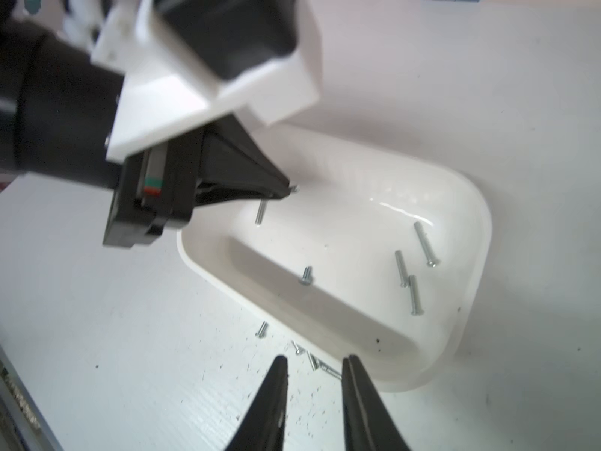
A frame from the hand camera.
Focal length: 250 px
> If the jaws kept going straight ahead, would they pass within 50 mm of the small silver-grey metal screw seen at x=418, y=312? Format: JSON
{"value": false}
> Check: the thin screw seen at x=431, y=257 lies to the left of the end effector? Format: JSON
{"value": false}
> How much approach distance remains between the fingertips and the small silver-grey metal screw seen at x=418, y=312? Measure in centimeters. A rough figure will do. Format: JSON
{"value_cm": 11}
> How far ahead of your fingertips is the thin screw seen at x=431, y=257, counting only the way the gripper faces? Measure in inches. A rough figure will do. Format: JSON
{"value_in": 6}
